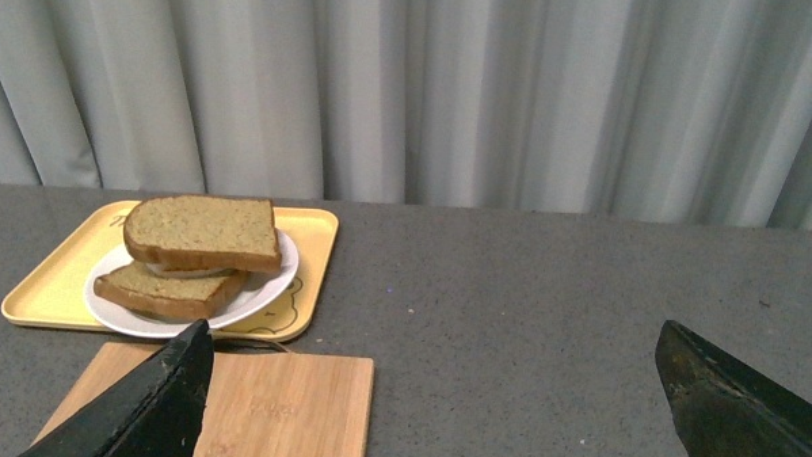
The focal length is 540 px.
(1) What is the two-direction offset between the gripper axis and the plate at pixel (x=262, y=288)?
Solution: left: 4.8 inches, then down: 10.0 inches
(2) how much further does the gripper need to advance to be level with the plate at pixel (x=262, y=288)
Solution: 13.3 inches
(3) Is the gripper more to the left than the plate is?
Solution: no
